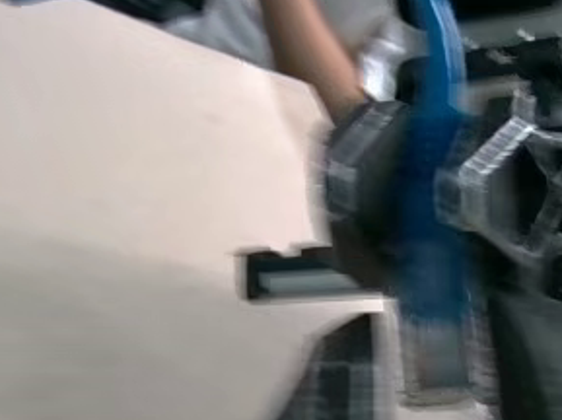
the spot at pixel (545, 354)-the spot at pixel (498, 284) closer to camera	the spot at pixel (545, 354)
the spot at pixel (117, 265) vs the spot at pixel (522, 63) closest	the spot at pixel (522, 63)
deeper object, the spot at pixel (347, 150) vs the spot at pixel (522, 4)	the spot at pixel (522, 4)
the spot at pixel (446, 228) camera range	9.7 cm
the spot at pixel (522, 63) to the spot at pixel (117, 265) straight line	19.7 cm
